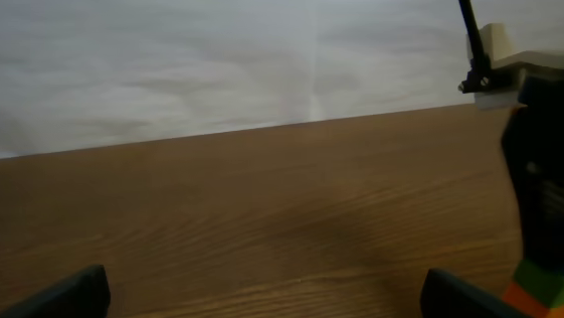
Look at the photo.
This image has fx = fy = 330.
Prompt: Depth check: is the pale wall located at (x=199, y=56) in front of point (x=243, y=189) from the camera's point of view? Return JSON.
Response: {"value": false}

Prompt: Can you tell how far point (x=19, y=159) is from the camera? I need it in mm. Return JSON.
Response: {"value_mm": 537}

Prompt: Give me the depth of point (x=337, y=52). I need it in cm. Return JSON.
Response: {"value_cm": 63.4}

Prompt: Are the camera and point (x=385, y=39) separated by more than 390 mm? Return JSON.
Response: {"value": true}

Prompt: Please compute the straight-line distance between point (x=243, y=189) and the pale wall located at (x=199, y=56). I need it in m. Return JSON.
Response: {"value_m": 0.262}

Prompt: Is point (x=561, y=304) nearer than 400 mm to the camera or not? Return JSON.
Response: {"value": true}

